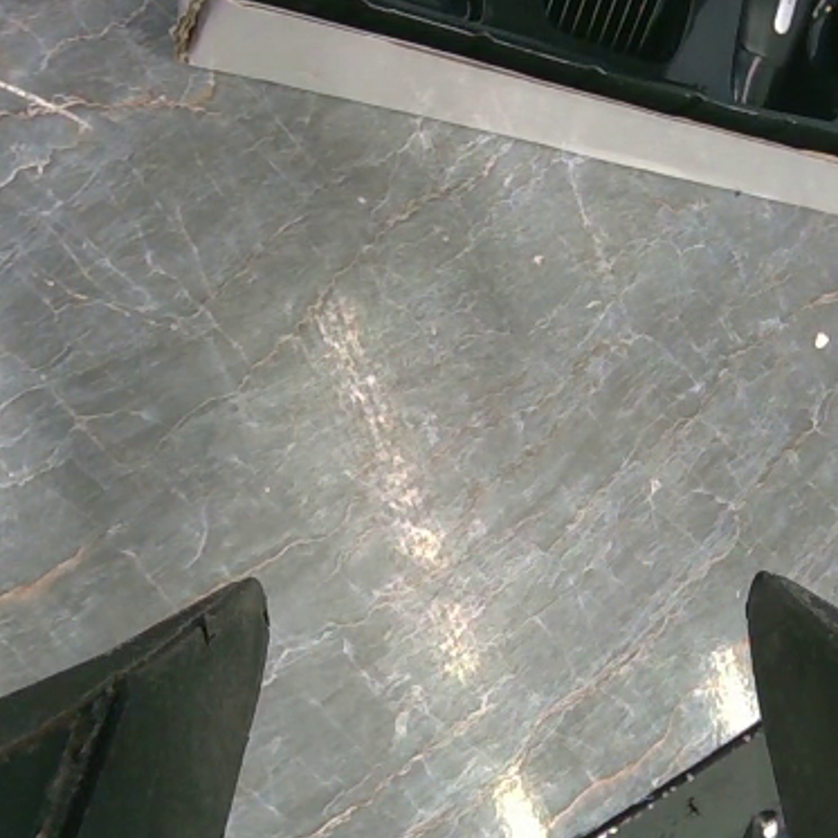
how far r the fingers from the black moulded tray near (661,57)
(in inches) about 6.8 inches
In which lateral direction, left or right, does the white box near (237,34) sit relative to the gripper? left
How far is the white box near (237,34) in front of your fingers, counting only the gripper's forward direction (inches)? about 5.4 inches
